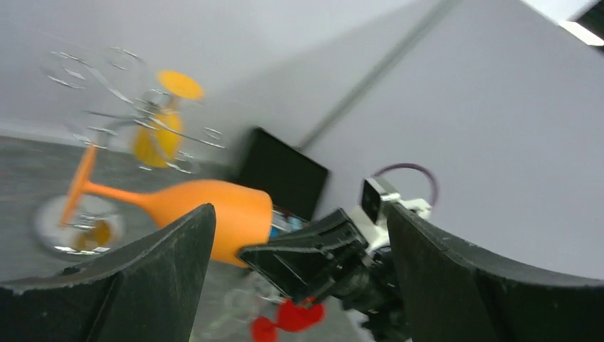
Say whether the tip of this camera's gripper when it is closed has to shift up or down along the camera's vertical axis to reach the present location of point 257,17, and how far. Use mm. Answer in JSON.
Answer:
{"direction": "up", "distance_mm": 370}

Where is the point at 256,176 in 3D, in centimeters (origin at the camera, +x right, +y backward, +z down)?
(-15.5, -95.1, 1.3)

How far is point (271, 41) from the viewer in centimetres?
76.2

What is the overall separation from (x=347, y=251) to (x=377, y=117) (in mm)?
815

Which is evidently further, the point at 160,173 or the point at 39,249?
the point at 160,173

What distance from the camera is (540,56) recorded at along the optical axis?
0.776m

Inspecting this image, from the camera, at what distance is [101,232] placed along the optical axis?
0.601 m

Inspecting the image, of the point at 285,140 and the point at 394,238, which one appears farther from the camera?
the point at 285,140

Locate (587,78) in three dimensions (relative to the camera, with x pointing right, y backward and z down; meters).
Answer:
(0.655, -0.710, -0.217)

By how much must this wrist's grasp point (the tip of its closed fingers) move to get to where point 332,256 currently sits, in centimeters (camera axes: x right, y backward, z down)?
(2.9, -16.8, 6.8)

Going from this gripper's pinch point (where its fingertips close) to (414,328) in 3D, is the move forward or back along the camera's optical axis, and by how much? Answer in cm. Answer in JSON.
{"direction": "back", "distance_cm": 3.5}

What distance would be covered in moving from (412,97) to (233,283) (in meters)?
0.764

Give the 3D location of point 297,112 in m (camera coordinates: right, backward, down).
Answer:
(-0.031, -1.006, -0.195)

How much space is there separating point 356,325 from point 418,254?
3.162 ft

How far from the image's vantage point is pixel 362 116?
3.601ft

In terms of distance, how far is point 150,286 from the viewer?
0.278 feet

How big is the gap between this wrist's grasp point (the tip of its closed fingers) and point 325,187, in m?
0.945

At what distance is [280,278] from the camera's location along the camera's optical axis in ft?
1.047

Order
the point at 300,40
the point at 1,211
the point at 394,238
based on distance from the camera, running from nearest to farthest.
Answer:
the point at 394,238, the point at 1,211, the point at 300,40

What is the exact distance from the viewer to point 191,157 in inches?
36.98

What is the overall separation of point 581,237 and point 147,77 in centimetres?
104.2

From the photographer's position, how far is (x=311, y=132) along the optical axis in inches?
44.36

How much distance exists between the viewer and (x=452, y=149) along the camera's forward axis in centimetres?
88.7

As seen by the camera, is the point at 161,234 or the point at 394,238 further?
the point at 394,238

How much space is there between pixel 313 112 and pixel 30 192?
0.757 metres

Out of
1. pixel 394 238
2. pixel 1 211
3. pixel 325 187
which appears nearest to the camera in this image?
pixel 394 238

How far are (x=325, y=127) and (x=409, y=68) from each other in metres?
0.348
